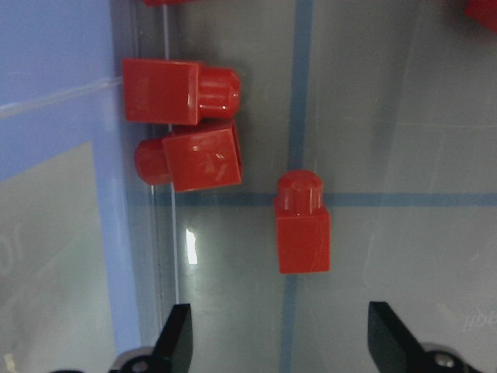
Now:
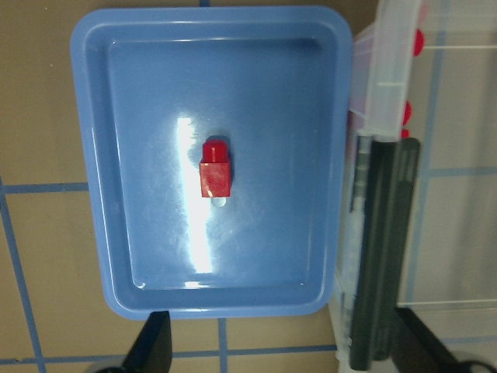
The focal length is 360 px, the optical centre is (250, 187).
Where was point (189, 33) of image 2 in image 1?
out of view
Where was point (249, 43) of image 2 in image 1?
out of view
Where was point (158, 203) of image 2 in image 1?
out of view
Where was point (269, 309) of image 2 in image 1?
out of view
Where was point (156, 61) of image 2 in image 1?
out of view
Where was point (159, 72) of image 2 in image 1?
out of view
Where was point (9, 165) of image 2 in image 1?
out of view
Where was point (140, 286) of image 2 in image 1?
out of view
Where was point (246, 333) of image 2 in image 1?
out of view
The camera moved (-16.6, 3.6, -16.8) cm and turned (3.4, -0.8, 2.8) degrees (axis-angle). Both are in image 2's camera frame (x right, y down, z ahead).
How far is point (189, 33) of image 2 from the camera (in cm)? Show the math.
In image 1: out of view, so can't triangulate
Estimated depth ≈ 34.5 cm
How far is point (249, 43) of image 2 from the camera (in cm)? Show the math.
In image 1: out of view, so can't triangulate
Estimated depth ≈ 36.1 cm
